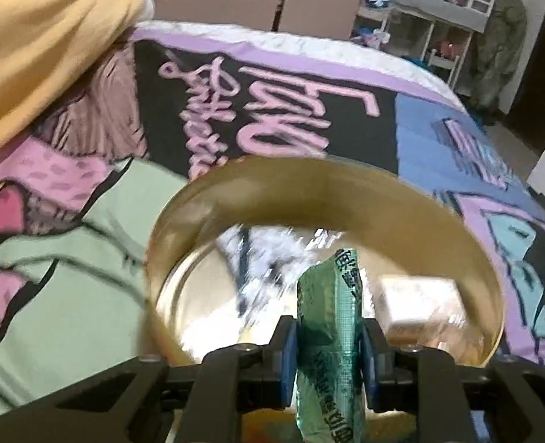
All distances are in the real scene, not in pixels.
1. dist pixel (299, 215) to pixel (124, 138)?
That's roughly 253 mm.
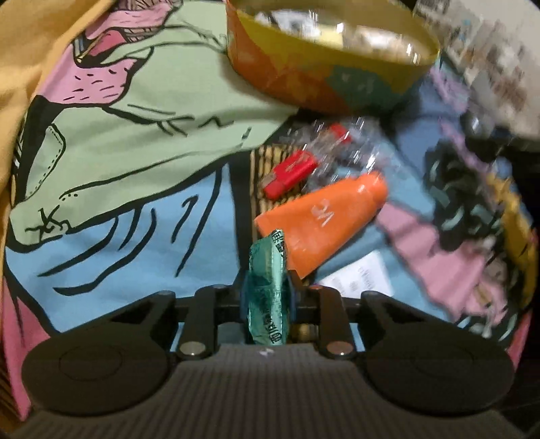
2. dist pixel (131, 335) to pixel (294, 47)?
That's roughly 220 mm.
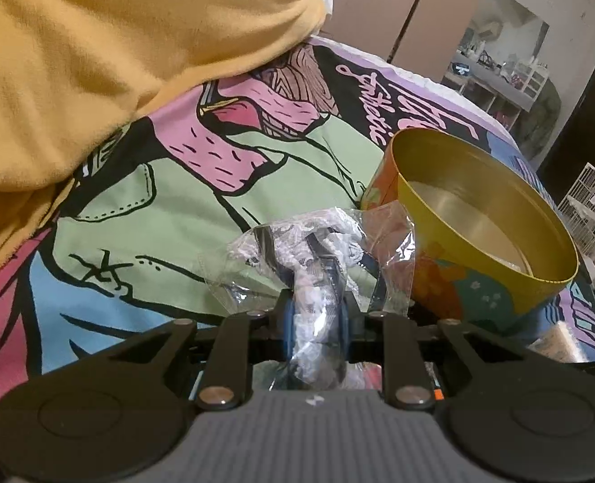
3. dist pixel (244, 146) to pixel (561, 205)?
That's roughly 2161 mm.
